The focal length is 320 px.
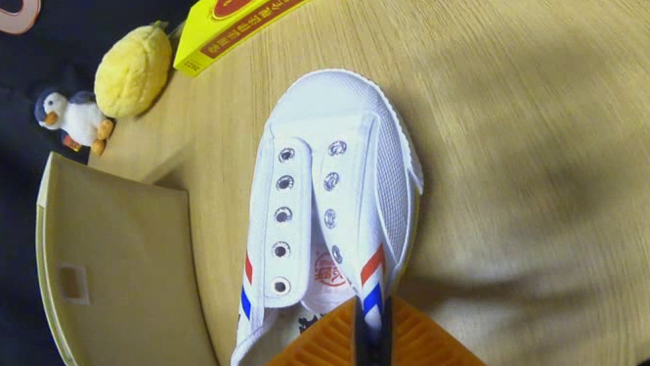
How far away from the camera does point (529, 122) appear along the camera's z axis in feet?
0.577

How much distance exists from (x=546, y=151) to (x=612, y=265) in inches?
3.69

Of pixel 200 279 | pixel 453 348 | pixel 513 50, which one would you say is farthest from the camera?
pixel 200 279

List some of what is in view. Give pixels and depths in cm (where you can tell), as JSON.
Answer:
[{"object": "small toy duck", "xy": [75, 120]}, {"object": "white shoe", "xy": [333, 196], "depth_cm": 14.6}, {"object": "desk", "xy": [597, 129], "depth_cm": 14.7}, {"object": "storage box", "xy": [127, 285], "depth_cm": 24.6}, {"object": "yellow plush", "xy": [133, 69], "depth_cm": 42.0}]

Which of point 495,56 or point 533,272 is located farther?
point 495,56

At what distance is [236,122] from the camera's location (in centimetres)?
34.2

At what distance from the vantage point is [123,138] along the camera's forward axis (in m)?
0.558

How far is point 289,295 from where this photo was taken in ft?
0.448

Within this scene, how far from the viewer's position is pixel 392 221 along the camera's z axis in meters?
0.137

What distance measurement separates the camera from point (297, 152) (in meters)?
0.161

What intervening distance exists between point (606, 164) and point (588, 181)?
18 millimetres

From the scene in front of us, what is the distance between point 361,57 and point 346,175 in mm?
178

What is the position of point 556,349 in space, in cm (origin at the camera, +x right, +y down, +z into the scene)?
(12.8, 11.6, 12.6)

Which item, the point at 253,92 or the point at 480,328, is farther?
the point at 253,92

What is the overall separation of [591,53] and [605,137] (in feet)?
0.261

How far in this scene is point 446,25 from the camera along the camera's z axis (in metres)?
0.229

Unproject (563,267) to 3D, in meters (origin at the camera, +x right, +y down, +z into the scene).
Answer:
(0.134, 0.059, 0.141)

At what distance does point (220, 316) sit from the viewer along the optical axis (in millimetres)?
282
